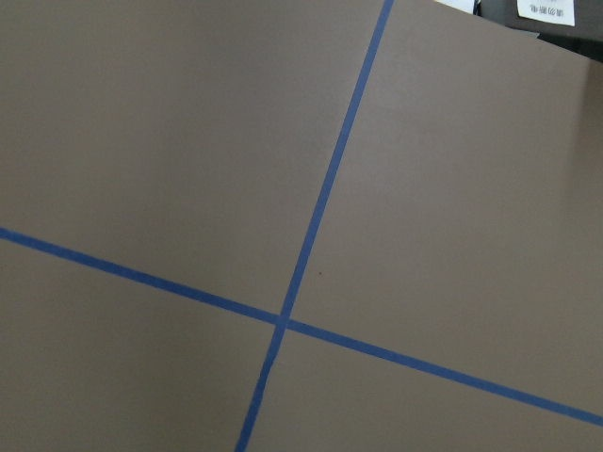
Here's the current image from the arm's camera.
Input: Find the distance between the point at (246, 386) and the camera.
(1) 26.5 cm
(2) 40.9 cm
(3) 17.1 cm
Output: (2) 40.9 cm
Input: Distance of the point at (574, 145) from the lens?
(1) 108.3 cm
(2) 49.3 cm
(3) 22.5 cm
Output: (2) 49.3 cm
Input: From the camera, how far is the point at (536, 343)?
(1) 11.7 cm
(2) 45.1 cm
(3) 22.9 cm
Output: (2) 45.1 cm
Input: What's the depth to the point at (243, 132)?
(1) 87.8 cm
(2) 44.9 cm
Output: (2) 44.9 cm
Input: Depth to the point at (175, 305), please.
(1) 23.3 cm
(2) 13.1 cm
(3) 41.3 cm
Output: (3) 41.3 cm
Input: What's the camera's distance to the point at (518, 261)?
(1) 91.1 cm
(2) 46.3 cm
Output: (2) 46.3 cm
Input: What's the camera's distance to the point at (89, 89)?
(1) 69.0 cm
(2) 43.7 cm
(3) 27.7 cm
Output: (2) 43.7 cm
